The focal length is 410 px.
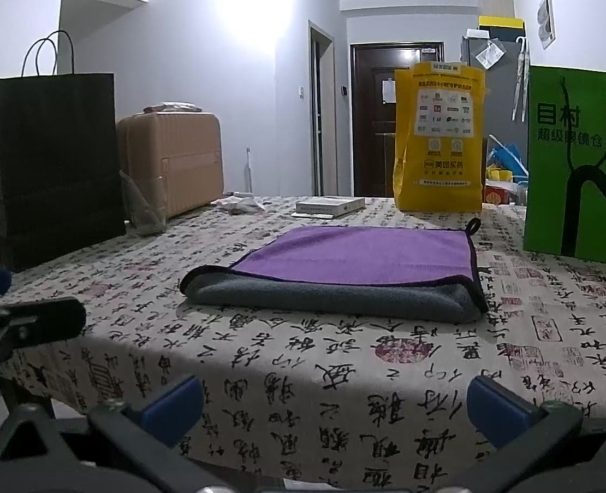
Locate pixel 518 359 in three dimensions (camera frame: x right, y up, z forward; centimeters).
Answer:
(15.8, -8.1, 25.9)

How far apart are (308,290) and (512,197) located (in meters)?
2.149

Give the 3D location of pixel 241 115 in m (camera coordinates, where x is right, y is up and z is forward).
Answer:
(-0.524, 1.094, 3.234)

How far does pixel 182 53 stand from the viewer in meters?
3.277

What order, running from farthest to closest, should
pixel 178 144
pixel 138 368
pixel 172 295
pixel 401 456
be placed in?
1. pixel 178 144
2. pixel 172 295
3. pixel 138 368
4. pixel 401 456

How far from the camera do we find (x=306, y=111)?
3779mm

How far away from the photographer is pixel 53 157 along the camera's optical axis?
0.603 meters

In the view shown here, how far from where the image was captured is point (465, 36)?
292.2 centimetres

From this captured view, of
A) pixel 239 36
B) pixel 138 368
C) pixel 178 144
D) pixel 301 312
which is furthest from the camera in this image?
pixel 239 36

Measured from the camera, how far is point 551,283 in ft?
1.307

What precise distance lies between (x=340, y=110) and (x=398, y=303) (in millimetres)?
4790

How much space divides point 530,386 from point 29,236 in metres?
0.725

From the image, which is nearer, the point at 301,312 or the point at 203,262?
the point at 301,312

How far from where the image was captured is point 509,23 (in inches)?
110.92

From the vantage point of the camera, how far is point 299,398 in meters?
0.264

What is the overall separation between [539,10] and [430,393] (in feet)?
9.629

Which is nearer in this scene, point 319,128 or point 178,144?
point 178,144

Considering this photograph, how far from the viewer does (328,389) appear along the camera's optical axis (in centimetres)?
25.7

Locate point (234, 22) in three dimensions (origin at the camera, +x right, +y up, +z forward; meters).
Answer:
(-0.617, 1.929, 3.077)

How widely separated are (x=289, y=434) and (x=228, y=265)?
28.6 centimetres

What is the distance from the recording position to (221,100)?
325.8 cm

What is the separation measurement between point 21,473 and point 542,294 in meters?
0.437

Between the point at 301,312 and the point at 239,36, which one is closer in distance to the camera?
the point at 301,312
